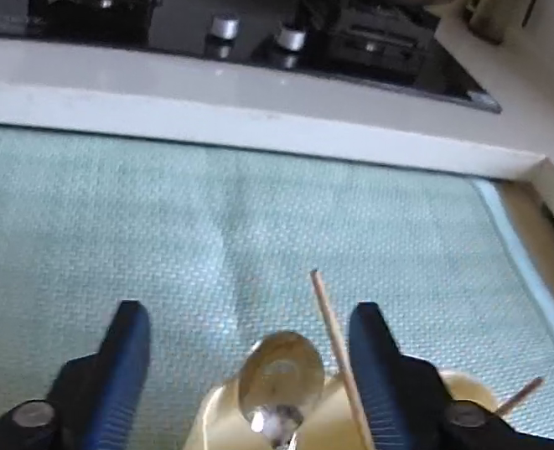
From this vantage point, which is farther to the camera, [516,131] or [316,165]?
[516,131]

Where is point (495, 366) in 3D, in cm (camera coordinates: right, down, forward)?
(20.6, 13.5, 44.5)

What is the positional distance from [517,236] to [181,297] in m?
0.427

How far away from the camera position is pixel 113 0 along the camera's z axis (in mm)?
623

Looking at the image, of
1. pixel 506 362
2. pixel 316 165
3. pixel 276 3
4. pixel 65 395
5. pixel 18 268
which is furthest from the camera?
pixel 276 3

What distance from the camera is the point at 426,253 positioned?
0.533 metres

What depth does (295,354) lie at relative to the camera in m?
0.201

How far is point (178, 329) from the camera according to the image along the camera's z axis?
386 mm

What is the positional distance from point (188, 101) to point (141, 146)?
6.8 cm

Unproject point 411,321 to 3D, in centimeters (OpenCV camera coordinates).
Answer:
(12.4, 8.9, 46.0)

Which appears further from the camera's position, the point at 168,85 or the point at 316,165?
the point at 316,165

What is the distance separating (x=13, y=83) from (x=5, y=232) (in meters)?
0.159

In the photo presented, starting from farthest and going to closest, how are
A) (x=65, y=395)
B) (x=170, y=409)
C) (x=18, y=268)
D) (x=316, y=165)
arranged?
(x=316, y=165) > (x=18, y=268) > (x=170, y=409) > (x=65, y=395)

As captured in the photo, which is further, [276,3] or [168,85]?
[276,3]

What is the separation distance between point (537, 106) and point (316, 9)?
0.415 m

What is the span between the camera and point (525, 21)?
96.1cm

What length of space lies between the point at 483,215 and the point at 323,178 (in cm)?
21.6

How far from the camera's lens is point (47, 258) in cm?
39.1

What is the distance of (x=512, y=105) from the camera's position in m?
0.764

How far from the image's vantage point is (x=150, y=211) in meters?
0.462

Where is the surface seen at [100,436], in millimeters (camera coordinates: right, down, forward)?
(-28, 35, 76)

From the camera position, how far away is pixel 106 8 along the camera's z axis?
1.999 feet

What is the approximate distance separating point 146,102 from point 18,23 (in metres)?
0.212
